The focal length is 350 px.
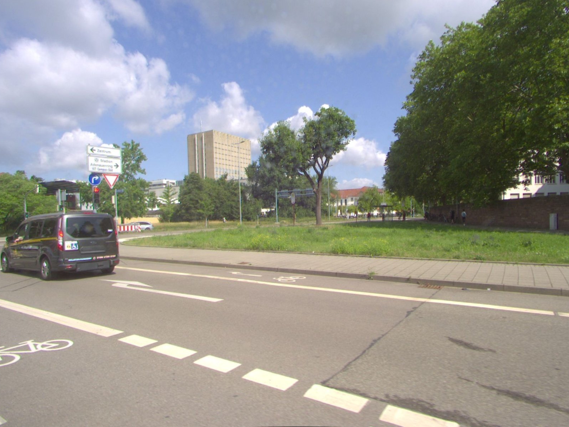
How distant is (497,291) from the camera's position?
7.32 m

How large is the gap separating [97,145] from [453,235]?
66.7 feet

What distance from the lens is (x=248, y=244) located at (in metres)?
15.2

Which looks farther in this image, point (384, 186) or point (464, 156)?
point (384, 186)

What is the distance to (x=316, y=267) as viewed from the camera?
10436mm

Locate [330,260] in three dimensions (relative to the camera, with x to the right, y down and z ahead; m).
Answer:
(1.56, 1.52, 11.68)

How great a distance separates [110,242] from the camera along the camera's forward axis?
10369mm

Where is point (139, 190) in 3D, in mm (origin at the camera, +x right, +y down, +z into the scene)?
(-24244, -3626, 59579)

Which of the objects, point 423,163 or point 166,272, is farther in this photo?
point 423,163

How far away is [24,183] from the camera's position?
47.3 m

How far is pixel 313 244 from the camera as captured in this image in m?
15.6

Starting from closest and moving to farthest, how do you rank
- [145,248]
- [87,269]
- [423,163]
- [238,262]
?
1. [87,269]
2. [238,262]
3. [145,248]
4. [423,163]

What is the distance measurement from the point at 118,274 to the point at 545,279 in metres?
11.2

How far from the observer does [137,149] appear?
206 feet

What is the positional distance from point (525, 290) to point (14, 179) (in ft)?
189

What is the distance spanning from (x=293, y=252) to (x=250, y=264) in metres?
2.79

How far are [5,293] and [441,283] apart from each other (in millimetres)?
9738

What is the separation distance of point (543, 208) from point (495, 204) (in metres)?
5.48

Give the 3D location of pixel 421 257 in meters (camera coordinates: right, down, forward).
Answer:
(4.50, 1.38, 11.23)

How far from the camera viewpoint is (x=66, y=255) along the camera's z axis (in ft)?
31.3

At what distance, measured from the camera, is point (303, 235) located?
771 inches

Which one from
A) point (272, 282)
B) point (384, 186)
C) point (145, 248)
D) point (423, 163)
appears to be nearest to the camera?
point (272, 282)
